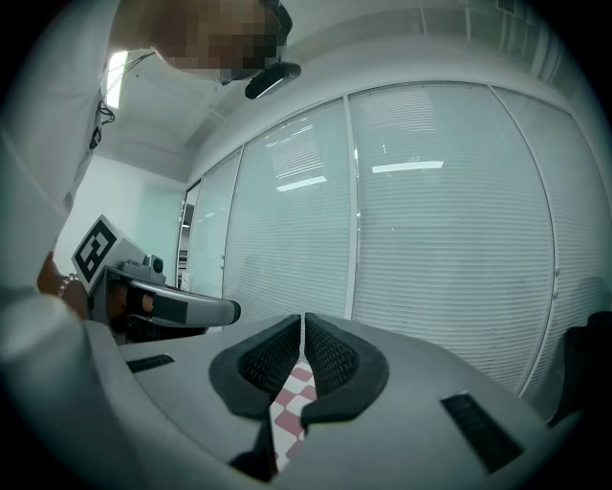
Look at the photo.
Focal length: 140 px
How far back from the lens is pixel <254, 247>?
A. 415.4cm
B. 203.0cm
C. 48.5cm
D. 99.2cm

D

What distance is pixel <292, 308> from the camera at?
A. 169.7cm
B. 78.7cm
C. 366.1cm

B

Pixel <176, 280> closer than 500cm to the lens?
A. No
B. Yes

B

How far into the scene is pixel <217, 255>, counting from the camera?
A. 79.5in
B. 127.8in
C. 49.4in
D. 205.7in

C

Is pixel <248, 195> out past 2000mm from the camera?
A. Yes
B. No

B

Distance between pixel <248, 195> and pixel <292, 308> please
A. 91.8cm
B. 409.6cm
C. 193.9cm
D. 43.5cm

A

